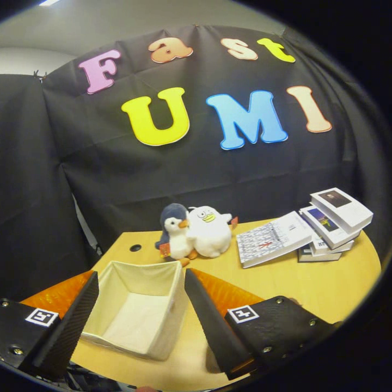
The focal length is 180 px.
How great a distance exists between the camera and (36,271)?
0.553 m

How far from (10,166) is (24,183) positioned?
0.442ft

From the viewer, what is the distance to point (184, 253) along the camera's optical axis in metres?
0.583

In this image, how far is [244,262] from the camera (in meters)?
0.514

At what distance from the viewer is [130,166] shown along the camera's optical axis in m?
0.885

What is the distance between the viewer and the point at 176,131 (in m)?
0.826

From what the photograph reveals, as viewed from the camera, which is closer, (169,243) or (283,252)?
(283,252)

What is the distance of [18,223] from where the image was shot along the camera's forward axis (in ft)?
1.684

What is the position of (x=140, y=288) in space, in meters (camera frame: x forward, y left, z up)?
(0.424, 0.139, -0.303)

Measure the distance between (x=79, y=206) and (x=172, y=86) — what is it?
1021 mm

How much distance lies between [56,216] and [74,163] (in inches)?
15.09

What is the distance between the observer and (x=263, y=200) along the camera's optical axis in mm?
901

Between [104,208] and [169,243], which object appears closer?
[169,243]

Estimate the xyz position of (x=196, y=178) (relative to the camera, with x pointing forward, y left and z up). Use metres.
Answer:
(0.894, -0.007, 0.097)

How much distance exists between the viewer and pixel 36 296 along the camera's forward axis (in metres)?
0.059

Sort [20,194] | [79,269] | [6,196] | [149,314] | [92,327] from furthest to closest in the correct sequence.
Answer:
[79,269] → [20,194] → [6,196] → [149,314] → [92,327]

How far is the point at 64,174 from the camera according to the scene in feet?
2.875

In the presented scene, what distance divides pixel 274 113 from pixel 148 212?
92.7 cm

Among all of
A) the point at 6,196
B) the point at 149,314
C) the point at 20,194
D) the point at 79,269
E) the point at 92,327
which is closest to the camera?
the point at 92,327

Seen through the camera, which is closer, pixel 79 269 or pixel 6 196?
pixel 6 196

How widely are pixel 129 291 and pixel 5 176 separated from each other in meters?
0.802

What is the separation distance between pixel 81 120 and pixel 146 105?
0.397 metres

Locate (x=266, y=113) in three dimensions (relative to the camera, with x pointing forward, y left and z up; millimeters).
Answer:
(756, -385, 459)
